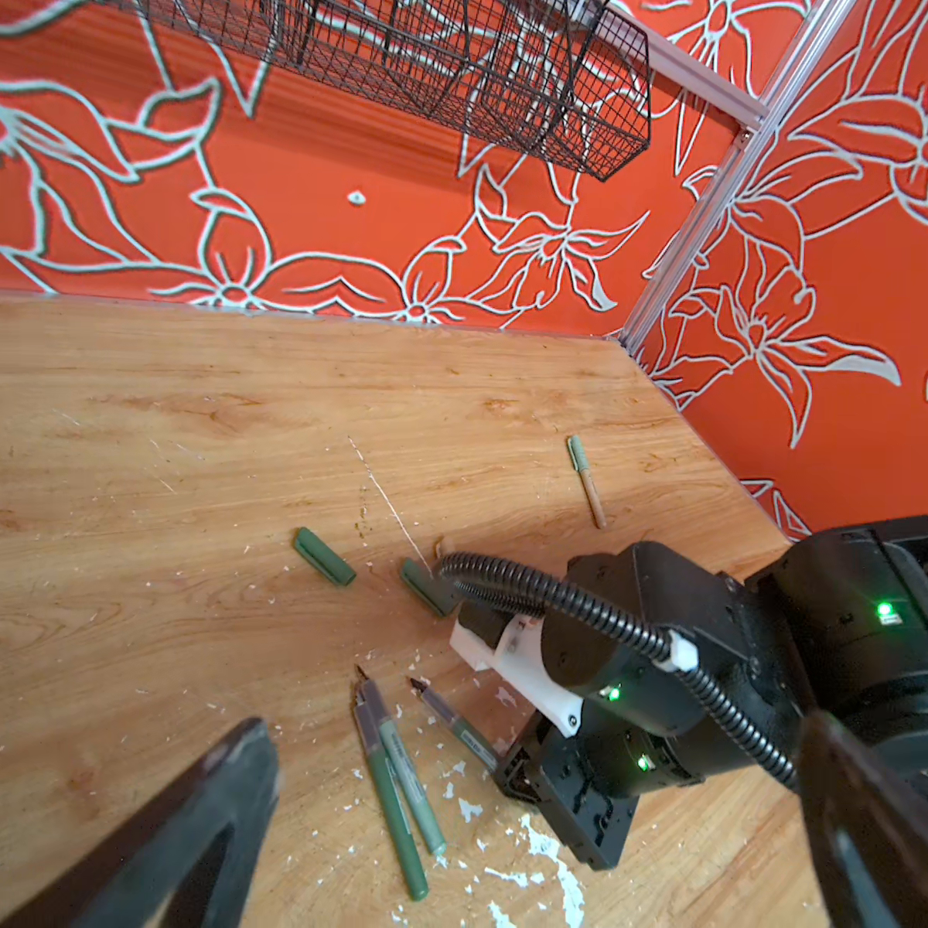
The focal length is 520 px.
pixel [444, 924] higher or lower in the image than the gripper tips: lower
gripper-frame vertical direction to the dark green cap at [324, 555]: down
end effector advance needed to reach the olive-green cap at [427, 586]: 11 inches
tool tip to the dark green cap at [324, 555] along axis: 11 inches
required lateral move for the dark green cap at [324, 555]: left
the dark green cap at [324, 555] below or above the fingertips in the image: above
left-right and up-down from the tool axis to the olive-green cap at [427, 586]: 3 inches to the left, 8 inches down
